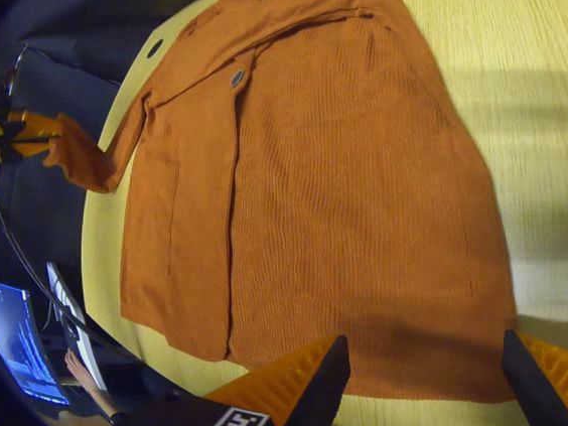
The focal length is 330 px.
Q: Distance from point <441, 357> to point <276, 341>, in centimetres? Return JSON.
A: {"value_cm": 12.2}
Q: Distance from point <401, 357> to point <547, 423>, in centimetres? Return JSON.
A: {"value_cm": 11.4}
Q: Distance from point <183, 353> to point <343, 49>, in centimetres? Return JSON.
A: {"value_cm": 37.3}
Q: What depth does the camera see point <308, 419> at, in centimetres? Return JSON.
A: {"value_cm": 9.2}
